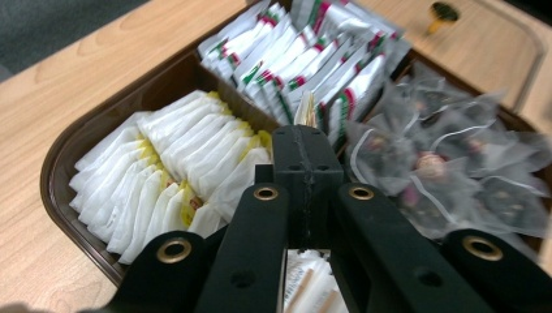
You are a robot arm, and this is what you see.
From this vantage point, how far off is the point at (346,59)? In centimeters, please. Just the number. 21.5
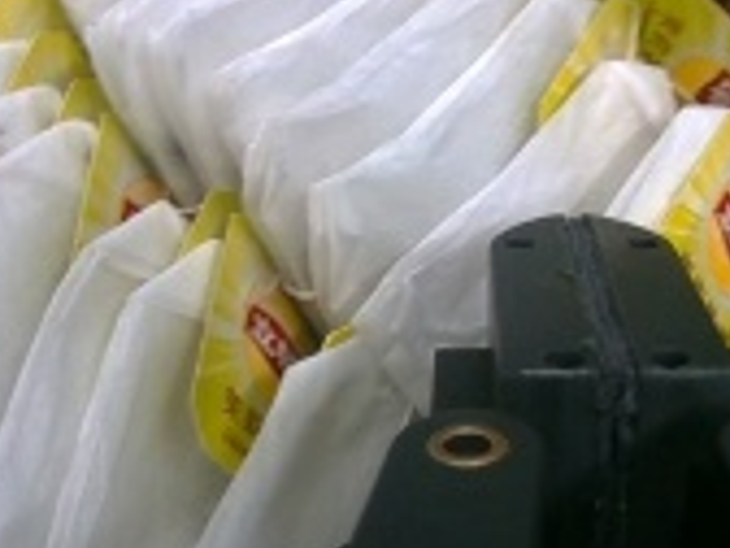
From this vantage point, how far off is the point at (210,328)? In centimeters, please. Just the number. 10.5
